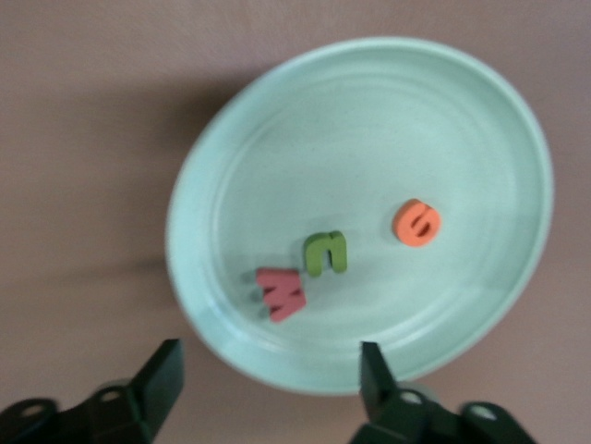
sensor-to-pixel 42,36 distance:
15 centimetres
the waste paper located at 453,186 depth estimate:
Not found
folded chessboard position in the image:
No folded chessboard in view
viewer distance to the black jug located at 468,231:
No black jug visible
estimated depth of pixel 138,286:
21 centimetres
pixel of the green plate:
517,120
